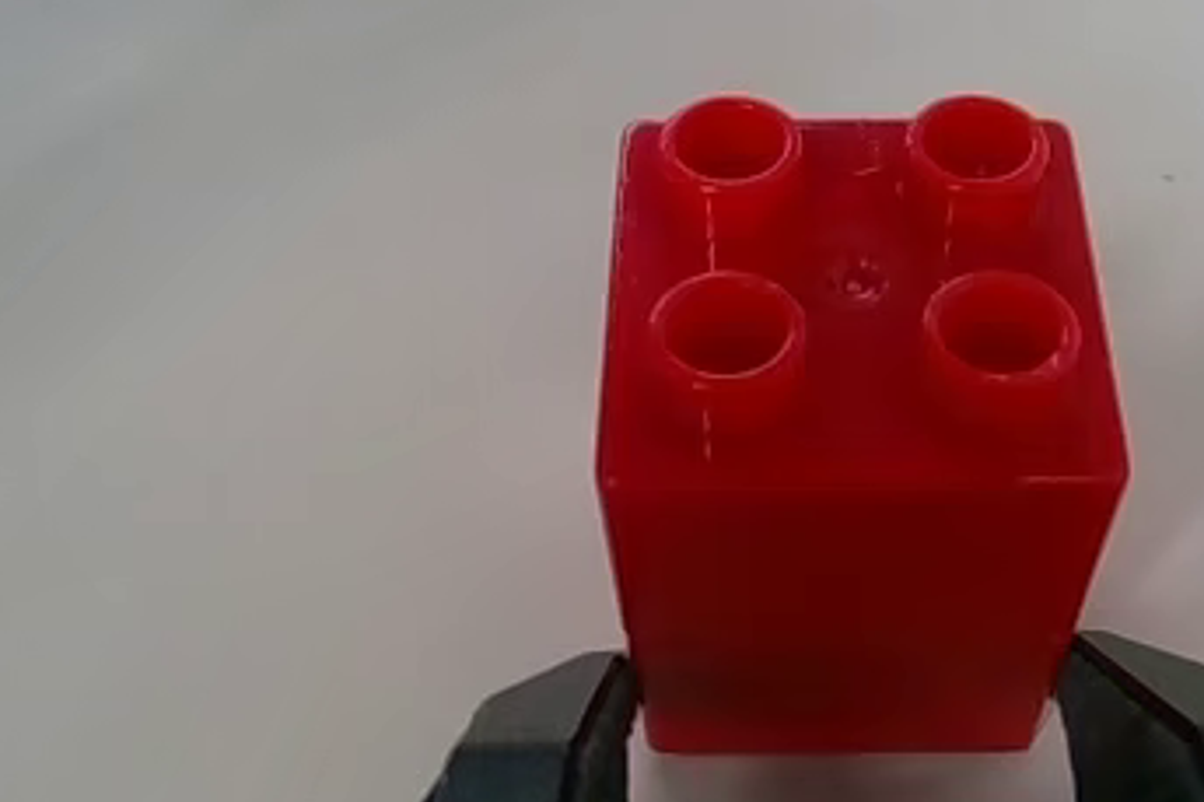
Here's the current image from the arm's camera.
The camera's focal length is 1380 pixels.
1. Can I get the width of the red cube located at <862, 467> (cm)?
3 cm
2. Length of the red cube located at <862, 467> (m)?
0.05 m
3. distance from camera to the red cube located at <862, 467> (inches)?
3 in
